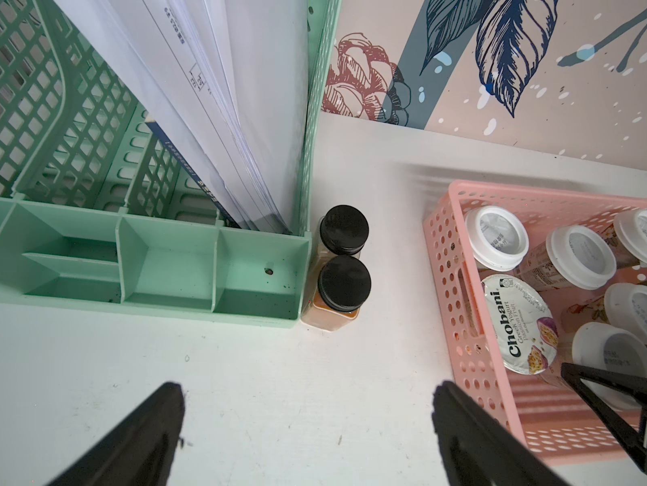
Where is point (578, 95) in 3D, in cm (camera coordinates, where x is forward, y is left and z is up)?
(44.8, -40.2, 21.8)

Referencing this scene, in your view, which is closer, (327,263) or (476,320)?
(327,263)

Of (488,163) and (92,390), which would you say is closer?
(92,390)

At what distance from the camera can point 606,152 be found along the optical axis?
53.7cm

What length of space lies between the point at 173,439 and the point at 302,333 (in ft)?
0.716

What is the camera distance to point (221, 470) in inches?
9.56

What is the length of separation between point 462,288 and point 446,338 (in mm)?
65

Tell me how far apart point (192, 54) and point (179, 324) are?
23.4 centimetres

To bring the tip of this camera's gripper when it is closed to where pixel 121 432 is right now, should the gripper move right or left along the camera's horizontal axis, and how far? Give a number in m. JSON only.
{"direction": "left", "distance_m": 0.047}

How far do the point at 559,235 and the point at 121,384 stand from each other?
1.608ft

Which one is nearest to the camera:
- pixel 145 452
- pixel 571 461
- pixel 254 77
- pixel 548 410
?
pixel 145 452

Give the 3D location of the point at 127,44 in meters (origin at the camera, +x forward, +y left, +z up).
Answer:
(0.130, 0.099, 0.094)

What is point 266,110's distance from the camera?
24.1 cm

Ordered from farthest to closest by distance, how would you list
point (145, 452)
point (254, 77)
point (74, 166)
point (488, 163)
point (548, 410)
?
point (488, 163) > point (548, 410) > point (74, 166) > point (254, 77) > point (145, 452)

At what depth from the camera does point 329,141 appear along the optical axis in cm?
41.9

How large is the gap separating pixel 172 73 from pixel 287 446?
0.296 metres

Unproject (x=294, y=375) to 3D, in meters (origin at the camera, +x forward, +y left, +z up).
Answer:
(0.284, 0.031, -0.129)

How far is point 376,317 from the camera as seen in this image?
0.328 m

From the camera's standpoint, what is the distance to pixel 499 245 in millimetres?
314

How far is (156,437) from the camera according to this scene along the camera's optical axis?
0.077 meters

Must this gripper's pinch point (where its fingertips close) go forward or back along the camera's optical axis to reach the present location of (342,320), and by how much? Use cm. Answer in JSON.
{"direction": "forward", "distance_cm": 15.4}

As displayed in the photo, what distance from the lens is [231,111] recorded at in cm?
18.7

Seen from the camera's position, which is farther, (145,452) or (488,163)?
(488,163)

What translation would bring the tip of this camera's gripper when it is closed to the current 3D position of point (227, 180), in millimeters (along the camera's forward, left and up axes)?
(119, 73, 96)

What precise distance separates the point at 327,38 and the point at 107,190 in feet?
0.970

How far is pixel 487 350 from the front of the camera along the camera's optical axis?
26.9 centimetres

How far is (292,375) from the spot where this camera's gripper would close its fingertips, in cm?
20.6
